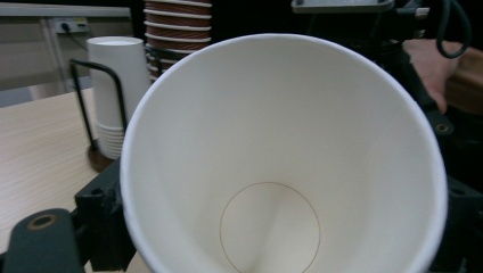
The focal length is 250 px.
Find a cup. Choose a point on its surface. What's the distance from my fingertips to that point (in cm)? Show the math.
Where the fingertips would meet: pixel (263, 150), depth ≈ 11.2 cm
Cup: pixel (273, 159), depth ≈ 12.6 cm
Forward = object depth - fingertip depth = 12.6 - 11.2 = 1.4 cm
Right of the fingertips ≈ 0.6 cm
Down from the fingertips ≈ 0.6 cm
Straight-line distance = √(forward² + right² + down²) = √(1.4² + 0.6² + 0.6²) = 1.6 cm
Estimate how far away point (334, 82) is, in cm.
8.2
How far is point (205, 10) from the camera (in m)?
0.310
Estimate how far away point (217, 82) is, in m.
0.088
